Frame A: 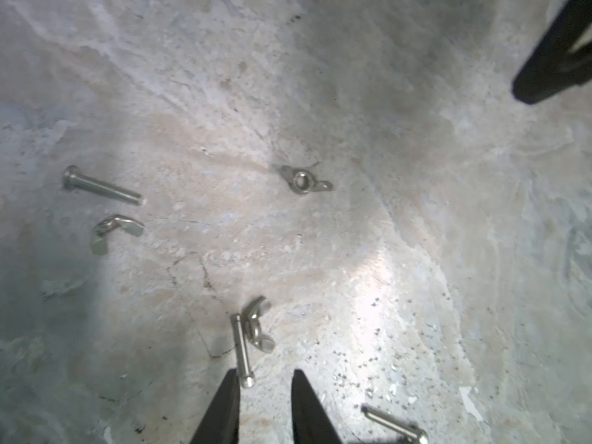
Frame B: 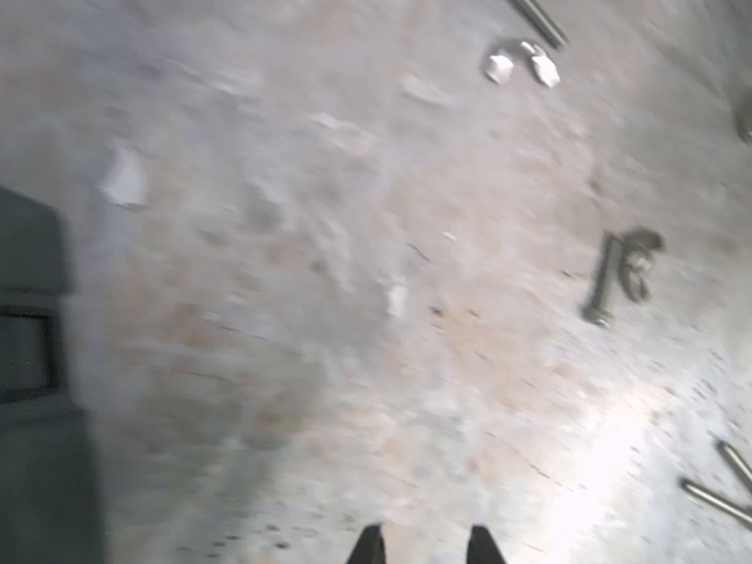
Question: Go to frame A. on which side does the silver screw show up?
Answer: left

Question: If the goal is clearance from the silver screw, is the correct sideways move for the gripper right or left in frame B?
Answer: left

